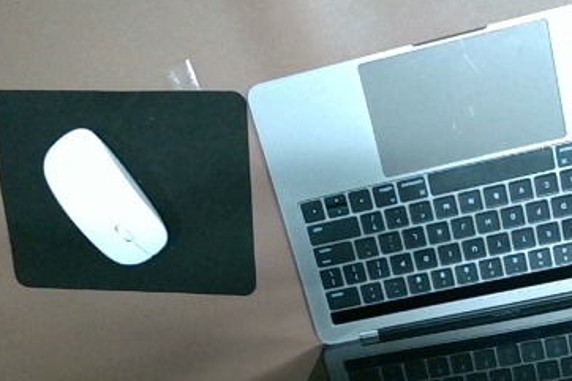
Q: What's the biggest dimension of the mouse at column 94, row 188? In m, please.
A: 0.110
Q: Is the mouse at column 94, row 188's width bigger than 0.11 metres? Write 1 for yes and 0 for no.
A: 0
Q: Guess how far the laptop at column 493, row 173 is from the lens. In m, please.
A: 0.448
